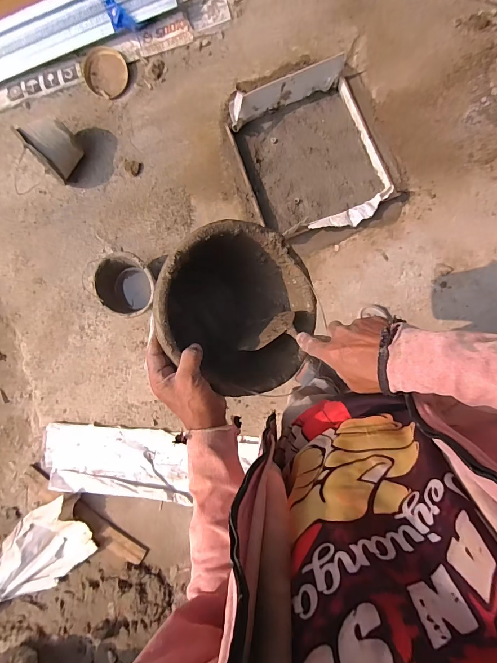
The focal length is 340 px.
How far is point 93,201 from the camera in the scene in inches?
56.13

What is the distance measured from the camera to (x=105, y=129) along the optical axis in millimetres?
1421

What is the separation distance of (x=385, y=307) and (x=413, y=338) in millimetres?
1020

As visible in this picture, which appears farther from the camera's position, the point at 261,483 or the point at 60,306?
the point at 60,306

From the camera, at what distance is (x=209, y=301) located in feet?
1.98

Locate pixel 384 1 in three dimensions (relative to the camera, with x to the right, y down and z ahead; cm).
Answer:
(51.4, -124.8, 127.5)

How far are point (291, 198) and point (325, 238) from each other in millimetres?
225

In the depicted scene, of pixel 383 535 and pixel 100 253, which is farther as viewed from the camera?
pixel 100 253

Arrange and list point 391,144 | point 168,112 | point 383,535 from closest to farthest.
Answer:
point 383,535 → point 391,144 → point 168,112

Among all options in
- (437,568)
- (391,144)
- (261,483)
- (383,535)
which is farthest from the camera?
(391,144)

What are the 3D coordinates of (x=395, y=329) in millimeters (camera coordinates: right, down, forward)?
(146, -2, 335)

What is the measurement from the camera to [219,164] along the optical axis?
135.4 centimetres

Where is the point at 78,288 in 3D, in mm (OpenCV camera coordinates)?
(-730, -185, 1441)

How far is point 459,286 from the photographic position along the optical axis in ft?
4.01

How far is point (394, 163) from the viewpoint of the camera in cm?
126.3

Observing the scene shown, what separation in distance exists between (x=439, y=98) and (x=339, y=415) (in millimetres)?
1360

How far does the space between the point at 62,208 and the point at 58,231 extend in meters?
0.10

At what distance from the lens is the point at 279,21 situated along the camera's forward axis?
132.6 centimetres

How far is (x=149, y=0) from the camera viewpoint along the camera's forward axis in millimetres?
1277

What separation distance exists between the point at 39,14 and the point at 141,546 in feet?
7.09

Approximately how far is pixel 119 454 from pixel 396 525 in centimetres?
137.8

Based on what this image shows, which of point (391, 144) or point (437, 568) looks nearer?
point (437, 568)

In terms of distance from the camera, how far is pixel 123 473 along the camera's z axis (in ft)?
4.59
